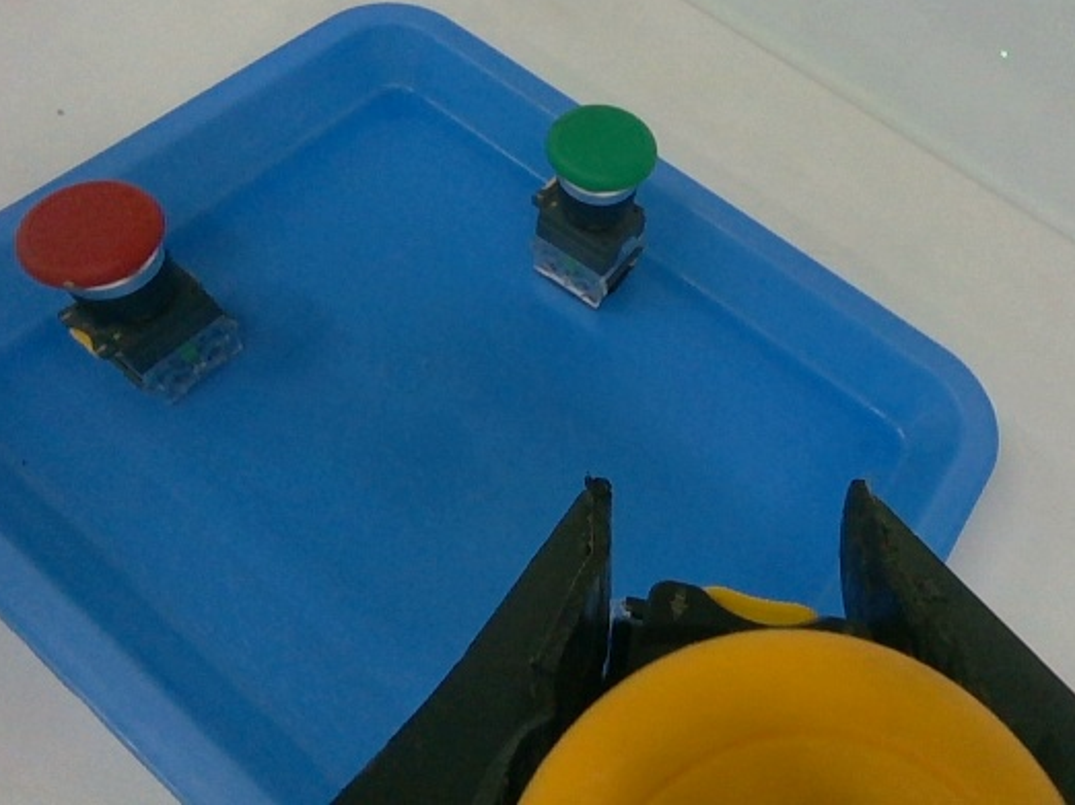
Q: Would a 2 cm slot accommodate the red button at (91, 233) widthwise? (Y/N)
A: N.
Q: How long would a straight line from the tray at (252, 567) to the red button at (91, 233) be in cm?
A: About 11 cm.
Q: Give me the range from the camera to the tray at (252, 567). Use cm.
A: About 26 cm.
